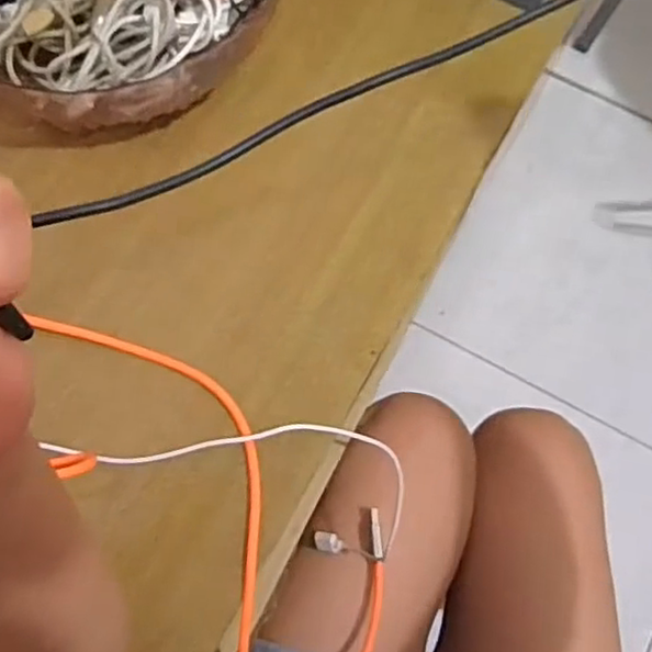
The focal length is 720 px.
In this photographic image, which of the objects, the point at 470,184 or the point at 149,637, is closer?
the point at 149,637

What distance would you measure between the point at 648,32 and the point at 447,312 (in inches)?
20.87

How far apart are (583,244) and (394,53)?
68.3 cm

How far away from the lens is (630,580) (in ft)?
3.147

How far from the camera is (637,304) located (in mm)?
1099

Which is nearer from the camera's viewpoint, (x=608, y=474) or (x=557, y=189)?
(x=608, y=474)

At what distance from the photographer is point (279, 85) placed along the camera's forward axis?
49.2cm

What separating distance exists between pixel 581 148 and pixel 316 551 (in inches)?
33.92

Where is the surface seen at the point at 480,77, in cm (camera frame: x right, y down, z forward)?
(10.4, -16.9, 50.0)

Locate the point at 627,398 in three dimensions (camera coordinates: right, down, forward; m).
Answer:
(0.412, 0.101, 0.999)

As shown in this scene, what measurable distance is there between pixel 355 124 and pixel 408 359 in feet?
1.945

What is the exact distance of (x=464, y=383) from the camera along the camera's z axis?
1051 mm

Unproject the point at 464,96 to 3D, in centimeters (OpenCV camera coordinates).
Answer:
(9.4, -15.6, 49.7)

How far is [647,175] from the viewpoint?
1126mm

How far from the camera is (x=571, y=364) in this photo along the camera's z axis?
1028 mm

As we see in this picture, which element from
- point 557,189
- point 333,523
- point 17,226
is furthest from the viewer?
point 557,189

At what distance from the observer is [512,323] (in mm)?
1040

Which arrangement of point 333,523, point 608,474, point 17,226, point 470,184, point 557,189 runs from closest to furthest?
point 17,226 → point 470,184 → point 333,523 → point 608,474 → point 557,189

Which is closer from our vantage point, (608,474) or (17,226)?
(17,226)

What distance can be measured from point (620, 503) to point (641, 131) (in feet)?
1.868

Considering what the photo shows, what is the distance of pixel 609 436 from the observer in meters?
1.003

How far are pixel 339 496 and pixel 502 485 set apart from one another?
0.450 feet

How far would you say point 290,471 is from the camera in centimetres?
41.3
